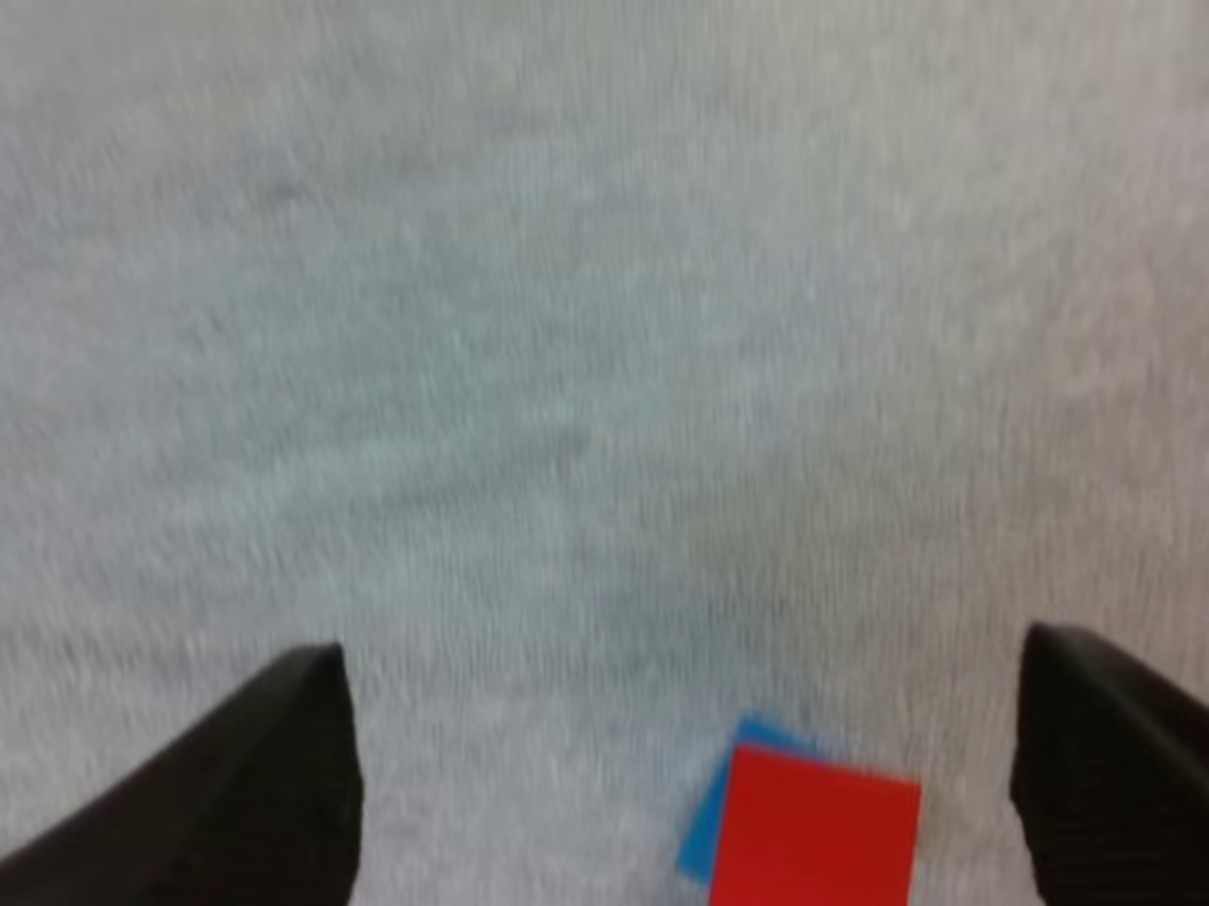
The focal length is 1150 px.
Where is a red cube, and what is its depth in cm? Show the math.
Position in the image: (815, 844)
Endpoints: (724, 825), (913, 850)
Apparent size = sqrt((913 - 724)^2 + (850 - 825)^2) = 191 px
Physical size ≈ 3.8 cm
Distance from the camera = focal length * physical size / apparent size = 1150 * 3.8 / 191 = 22.9 cm
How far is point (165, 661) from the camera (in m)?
0.33
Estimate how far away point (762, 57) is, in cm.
36.7
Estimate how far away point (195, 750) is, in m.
0.09
